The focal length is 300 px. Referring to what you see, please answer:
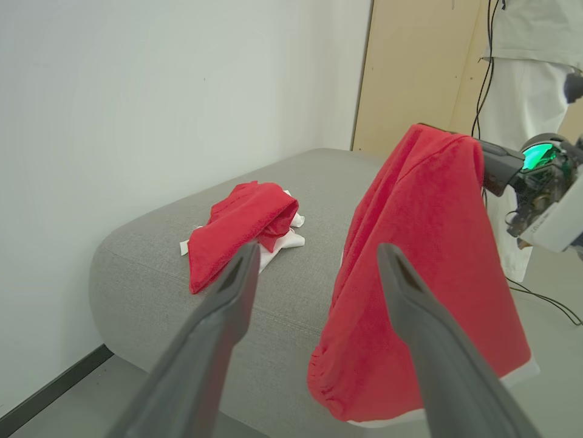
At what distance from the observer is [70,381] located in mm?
653

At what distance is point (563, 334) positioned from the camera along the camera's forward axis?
87.2 centimetres

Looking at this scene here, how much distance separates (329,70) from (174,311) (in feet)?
3.786

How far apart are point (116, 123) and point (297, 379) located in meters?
0.545

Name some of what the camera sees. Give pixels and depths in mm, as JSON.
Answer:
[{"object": "tan panel", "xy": [409, 73], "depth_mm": 1431}]

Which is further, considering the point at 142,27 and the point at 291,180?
the point at 291,180

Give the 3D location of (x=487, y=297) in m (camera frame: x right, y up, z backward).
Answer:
(0.130, -0.052, -0.183)

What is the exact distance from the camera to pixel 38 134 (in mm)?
480

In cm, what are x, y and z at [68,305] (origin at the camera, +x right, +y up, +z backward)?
(-43.0, -16.8, -61.2)

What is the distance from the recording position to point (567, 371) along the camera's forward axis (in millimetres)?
740

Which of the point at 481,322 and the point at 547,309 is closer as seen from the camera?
the point at 481,322

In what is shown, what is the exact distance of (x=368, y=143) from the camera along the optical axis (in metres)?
1.657

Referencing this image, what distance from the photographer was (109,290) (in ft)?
1.722

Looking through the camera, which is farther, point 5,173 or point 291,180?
point 291,180

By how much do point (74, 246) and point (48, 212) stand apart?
87mm

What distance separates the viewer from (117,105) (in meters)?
0.569

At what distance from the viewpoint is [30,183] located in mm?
492

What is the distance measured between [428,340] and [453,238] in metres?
0.138
